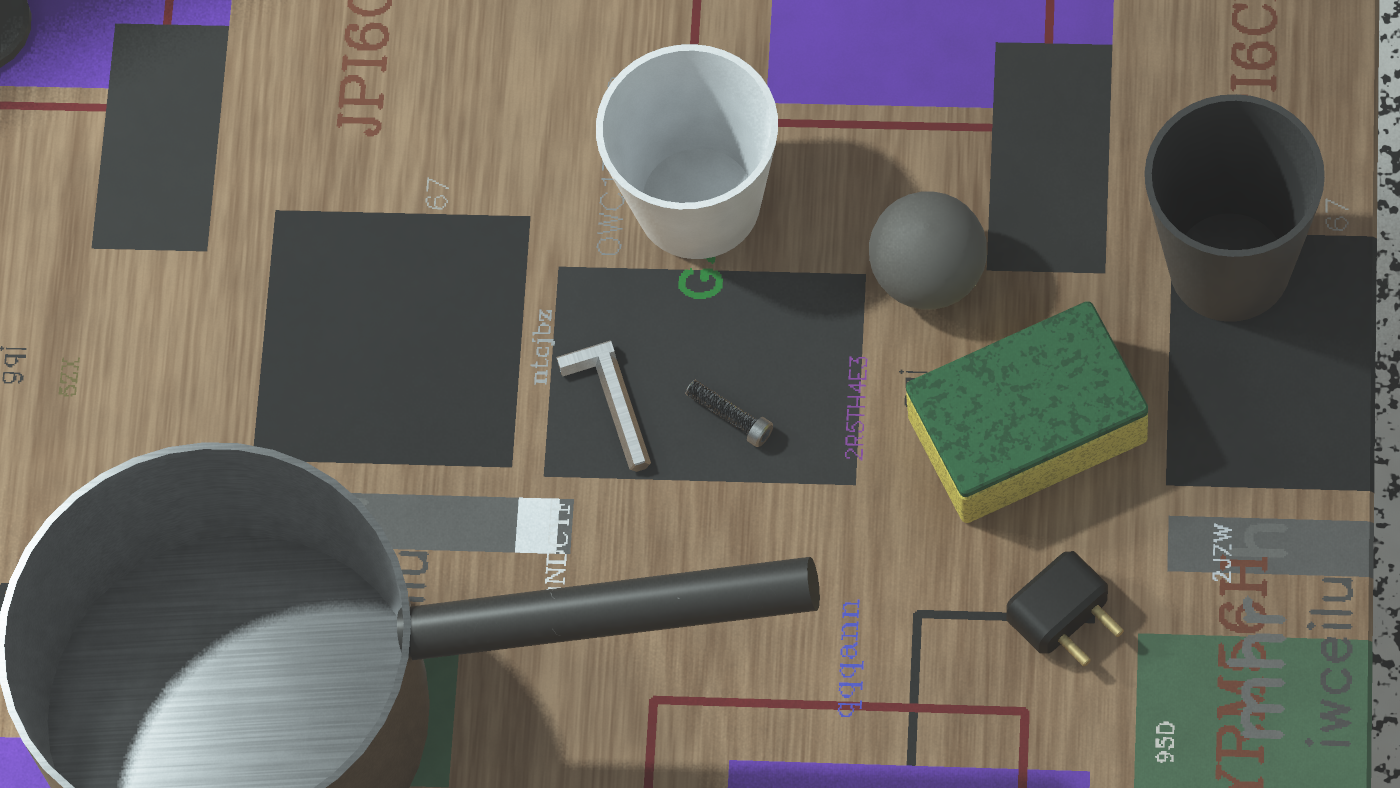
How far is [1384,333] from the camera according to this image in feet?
11.021

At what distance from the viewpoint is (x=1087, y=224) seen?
8.185ft

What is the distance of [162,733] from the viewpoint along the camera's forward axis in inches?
95.49

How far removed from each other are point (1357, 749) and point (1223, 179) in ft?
0.837

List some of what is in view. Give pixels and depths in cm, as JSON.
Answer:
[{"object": "ball", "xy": [928, 250], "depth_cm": 244.2}, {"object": "sponge", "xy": [1027, 411], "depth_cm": 242.3}]

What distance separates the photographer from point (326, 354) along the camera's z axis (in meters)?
2.494

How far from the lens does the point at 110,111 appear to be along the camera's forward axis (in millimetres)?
2546

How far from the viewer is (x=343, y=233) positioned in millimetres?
2516

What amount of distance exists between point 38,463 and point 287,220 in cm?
15.4

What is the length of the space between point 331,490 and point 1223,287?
0.386m

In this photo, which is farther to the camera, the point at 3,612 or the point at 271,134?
the point at 271,134

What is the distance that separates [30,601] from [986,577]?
0.402m

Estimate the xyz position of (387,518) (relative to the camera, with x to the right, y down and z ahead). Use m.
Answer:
(-0.134, 0.053, 2.462)

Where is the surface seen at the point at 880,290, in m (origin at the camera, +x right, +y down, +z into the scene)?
(0.078, -0.045, 2.489)

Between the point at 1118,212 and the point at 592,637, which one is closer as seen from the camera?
the point at 592,637

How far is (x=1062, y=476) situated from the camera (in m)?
2.443

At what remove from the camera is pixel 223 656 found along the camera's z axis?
95.96 inches

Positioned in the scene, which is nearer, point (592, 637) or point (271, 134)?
point (592, 637)
